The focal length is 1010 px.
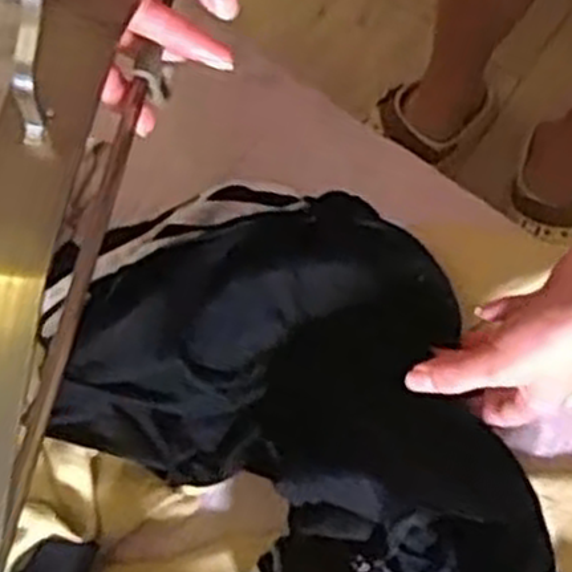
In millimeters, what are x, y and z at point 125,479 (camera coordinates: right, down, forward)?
(-90, 108, 581)

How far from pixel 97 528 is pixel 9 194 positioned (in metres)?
0.295

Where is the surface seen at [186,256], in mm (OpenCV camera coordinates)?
(-55, -16, 571)

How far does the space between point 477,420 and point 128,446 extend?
0.194 meters

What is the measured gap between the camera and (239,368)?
1.910 ft

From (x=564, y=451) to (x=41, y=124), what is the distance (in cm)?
39.4

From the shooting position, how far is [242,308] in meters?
0.561

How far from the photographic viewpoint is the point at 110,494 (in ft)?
1.888

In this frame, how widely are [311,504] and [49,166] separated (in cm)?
27.6

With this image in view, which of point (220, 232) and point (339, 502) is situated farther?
point (220, 232)

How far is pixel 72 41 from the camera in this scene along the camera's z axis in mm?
347

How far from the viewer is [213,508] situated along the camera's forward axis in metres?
0.603

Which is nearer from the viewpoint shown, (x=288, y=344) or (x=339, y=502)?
(x=339, y=502)

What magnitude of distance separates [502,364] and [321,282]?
141mm

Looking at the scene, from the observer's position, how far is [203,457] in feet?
1.898

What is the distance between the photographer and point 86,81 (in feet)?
1.116

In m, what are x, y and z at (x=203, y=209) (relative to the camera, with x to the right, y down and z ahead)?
(-0.048, -0.045, 0.598)

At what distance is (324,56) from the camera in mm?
1161

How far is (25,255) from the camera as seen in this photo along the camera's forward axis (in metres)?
0.319

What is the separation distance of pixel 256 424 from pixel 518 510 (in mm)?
152
